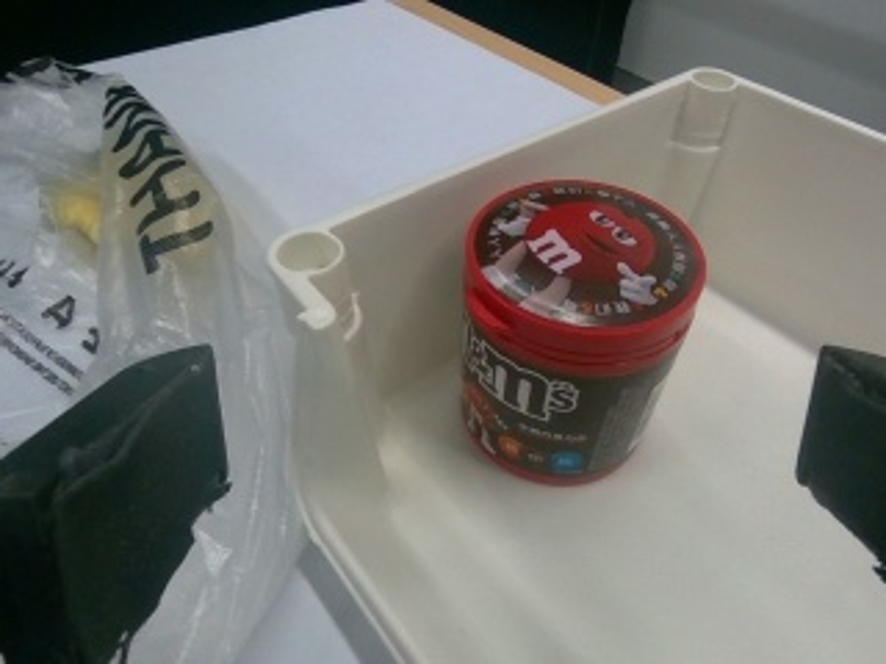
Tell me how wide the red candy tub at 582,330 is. Something like 56 mm.
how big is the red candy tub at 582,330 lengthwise 92 mm end to end.
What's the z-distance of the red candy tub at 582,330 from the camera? The depth is 142 mm.
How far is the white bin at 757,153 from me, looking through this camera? Roughly 229 mm from the viewpoint.
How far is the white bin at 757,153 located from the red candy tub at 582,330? 139 mm
